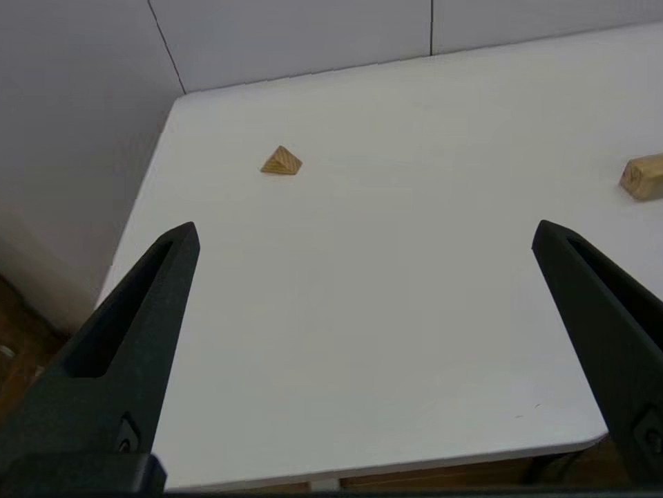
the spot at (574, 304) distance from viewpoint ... 10.1 centimetres.
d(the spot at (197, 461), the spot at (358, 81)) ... 55.5 centimetres.
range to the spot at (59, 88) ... 72.2 centimetres.
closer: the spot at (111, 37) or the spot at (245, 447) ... The spot at (245, 447).
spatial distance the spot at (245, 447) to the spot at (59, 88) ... 68.1 centimetres.
